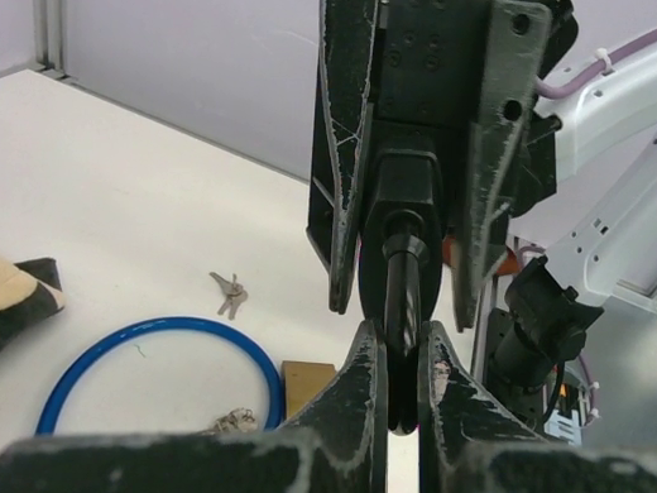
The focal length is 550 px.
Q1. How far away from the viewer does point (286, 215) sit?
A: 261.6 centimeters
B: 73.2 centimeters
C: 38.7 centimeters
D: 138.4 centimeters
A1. B

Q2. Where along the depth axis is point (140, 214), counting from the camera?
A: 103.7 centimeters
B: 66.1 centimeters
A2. B

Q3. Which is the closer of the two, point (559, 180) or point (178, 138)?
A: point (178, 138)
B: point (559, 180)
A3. B

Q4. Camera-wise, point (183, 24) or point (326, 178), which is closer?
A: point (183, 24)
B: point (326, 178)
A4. B

